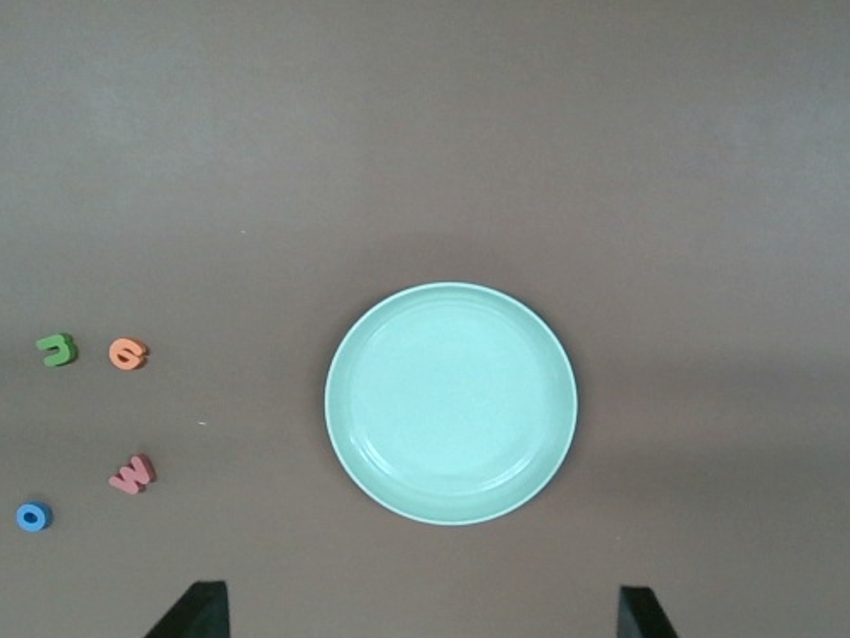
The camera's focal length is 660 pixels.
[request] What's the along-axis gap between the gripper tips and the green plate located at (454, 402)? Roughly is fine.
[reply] Something like 38 centimetres.
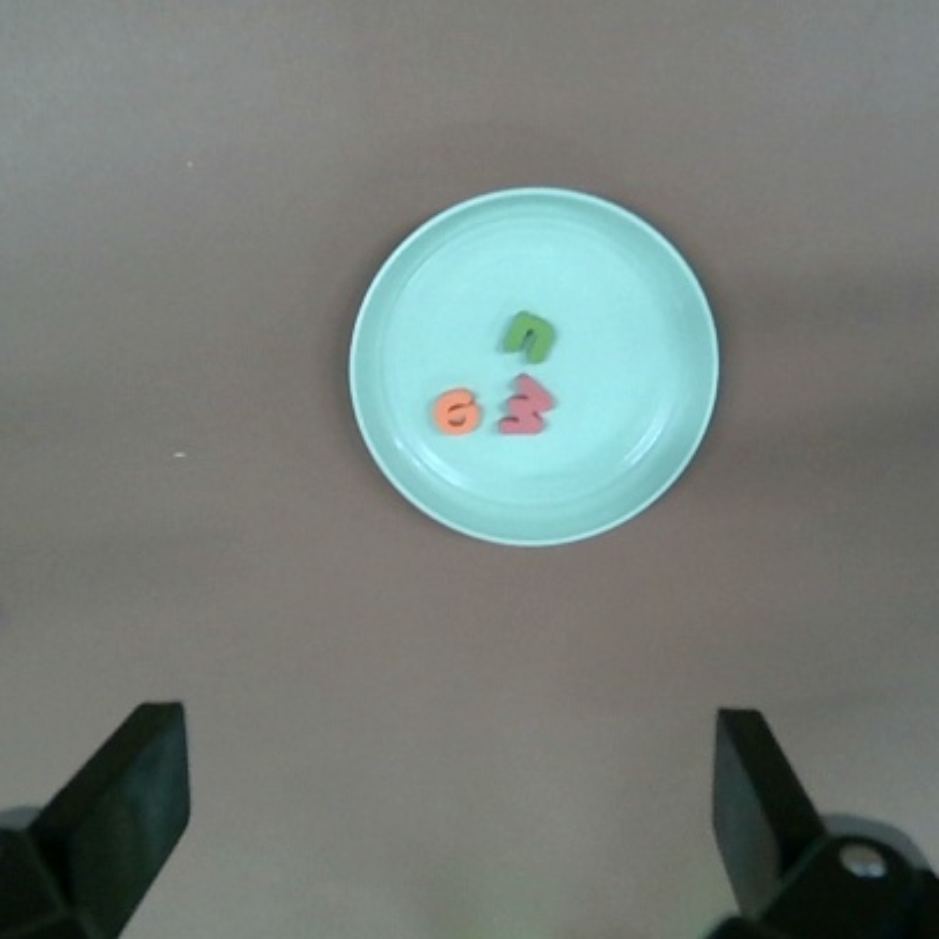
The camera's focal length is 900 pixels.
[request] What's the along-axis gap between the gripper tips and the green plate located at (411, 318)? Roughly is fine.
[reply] Something like 34 centimetres.
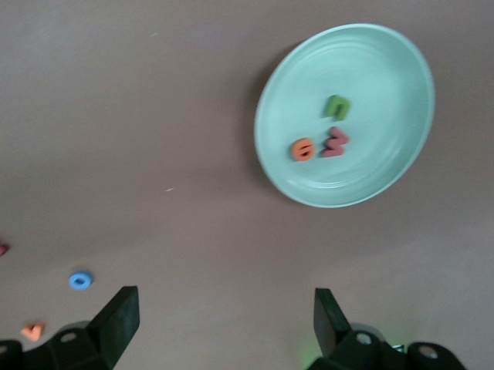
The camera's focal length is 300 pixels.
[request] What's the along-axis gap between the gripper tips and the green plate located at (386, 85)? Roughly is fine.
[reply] Something like 18 centimetres.
